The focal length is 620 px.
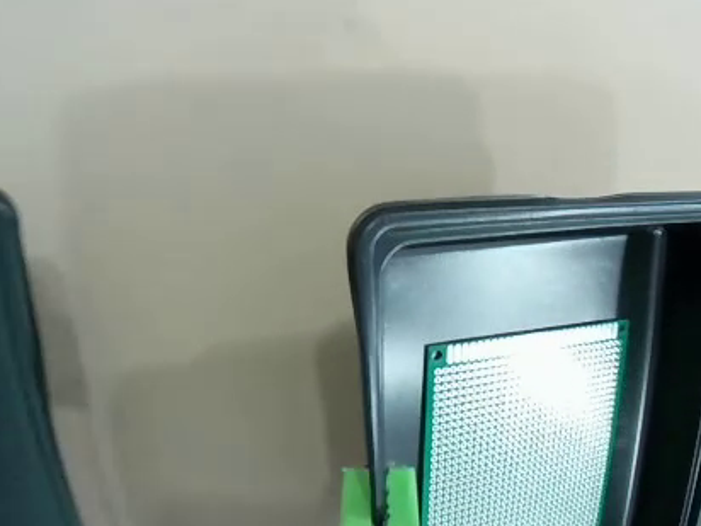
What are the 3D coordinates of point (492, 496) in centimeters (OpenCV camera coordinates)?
(4.2, 6.9, 17.1)

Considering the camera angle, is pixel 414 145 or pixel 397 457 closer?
pixel 397 457

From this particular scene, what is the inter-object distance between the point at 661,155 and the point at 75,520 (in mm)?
285

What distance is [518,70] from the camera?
21.9 cm

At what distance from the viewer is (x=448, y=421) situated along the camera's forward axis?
0.16 meters

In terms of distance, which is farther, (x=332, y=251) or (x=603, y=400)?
(x=332, y=251)

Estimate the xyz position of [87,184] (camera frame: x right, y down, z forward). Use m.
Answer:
(-0.075, -0.023, 0.165)

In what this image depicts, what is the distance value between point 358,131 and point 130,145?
0.238 ft

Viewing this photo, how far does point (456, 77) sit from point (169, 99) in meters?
0.10

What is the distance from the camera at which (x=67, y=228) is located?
0.16 m

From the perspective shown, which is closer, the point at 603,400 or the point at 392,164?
the point at 603,400

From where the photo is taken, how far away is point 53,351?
167mm

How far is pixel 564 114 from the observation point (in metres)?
0.23

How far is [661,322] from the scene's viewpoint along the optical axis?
0.18 m

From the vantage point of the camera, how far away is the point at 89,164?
0.16 metres

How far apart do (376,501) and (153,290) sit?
95 millimetres

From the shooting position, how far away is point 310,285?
0.20 m

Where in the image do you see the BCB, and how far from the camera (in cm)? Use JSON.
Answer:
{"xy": [526, 445], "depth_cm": 17.0}
